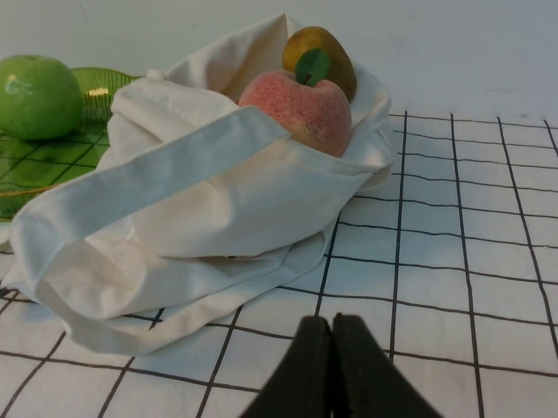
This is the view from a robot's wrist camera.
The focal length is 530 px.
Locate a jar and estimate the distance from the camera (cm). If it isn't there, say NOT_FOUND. NOT_FOUND
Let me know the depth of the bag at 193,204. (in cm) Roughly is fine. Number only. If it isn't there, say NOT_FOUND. 29
